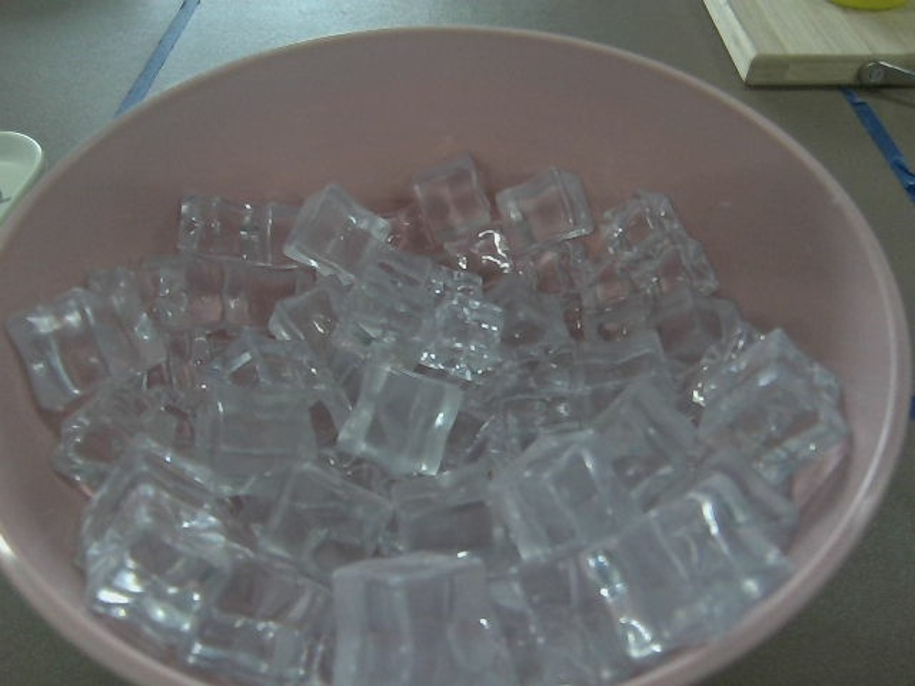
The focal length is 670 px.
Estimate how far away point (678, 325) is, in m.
0.197
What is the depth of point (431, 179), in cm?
22.6
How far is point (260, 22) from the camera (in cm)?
42.5
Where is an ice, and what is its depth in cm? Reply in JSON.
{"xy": [335, 235], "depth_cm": 20.9}
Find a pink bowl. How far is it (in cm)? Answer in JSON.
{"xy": [358, 110], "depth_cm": 21.8}
